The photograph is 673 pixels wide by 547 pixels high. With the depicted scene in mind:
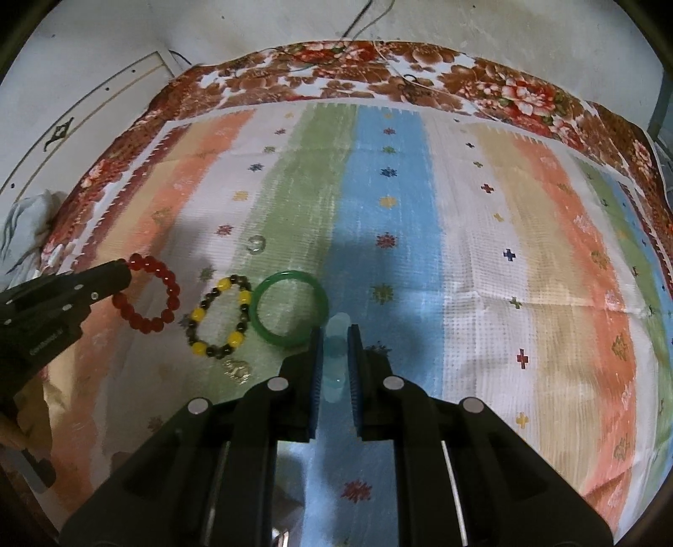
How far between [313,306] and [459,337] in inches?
5.37

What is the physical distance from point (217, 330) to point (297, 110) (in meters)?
0.448

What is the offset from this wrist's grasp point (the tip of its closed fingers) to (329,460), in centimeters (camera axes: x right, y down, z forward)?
(-0.6, 10.9, 3.2)

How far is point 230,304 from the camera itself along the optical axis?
24.0cm

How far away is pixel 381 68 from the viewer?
1.795 feet

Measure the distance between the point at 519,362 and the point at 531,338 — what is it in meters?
0.031

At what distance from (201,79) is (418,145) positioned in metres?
0.806

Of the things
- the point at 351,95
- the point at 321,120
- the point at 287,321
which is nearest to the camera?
the point at 287,321

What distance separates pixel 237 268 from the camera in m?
0.262

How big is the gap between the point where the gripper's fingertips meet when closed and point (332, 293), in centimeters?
11.3

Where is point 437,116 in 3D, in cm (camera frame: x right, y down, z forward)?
(20.2, -31.4, 42.3)

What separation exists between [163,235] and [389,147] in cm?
35.5

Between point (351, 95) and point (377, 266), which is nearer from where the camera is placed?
point (377, 266)

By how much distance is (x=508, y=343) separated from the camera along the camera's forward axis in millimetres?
197

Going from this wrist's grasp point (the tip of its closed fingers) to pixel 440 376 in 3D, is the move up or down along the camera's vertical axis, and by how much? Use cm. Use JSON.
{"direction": "down", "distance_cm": 5.0}

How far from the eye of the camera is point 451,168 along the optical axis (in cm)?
32.6

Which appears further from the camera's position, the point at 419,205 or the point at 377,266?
the point at 419,205

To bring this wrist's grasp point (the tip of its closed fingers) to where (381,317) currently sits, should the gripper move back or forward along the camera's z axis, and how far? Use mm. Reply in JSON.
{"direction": "forward", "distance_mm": 96}

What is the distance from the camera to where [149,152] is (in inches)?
18.07

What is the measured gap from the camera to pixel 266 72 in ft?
1.924

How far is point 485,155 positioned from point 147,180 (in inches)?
24.44

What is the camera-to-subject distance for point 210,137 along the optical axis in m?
0.431

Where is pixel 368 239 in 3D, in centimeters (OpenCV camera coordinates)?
(3.4, -3.4, 26.9)

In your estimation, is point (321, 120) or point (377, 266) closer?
point (377, 266)

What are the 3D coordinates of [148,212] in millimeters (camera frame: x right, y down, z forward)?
(-308, -98, 332)

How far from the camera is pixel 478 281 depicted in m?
0.232

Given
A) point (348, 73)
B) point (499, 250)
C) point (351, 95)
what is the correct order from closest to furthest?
point (499, 250) < point (351, 95) < point (348, 73)
